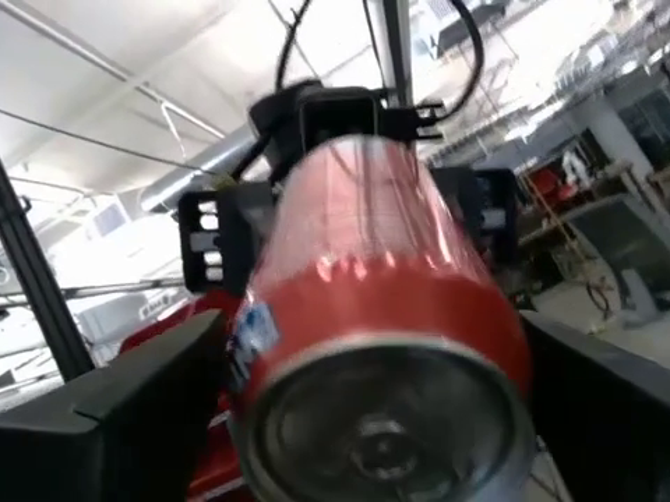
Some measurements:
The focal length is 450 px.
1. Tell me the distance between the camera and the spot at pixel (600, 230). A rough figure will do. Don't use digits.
two hundred sixty-five centimetres
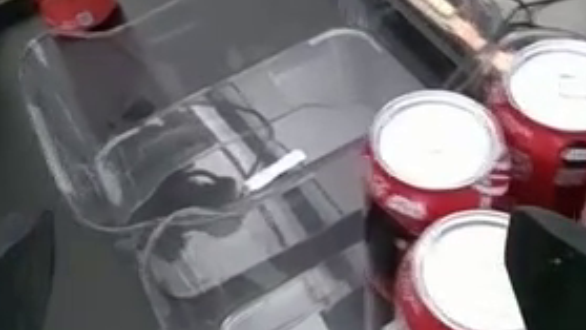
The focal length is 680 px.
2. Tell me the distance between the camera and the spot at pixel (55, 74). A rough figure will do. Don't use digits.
fifty-five centimetres
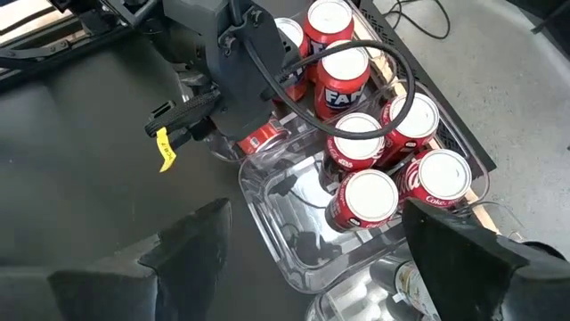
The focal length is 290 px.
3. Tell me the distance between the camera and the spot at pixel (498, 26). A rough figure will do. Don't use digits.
one hundred forty-six centimetres
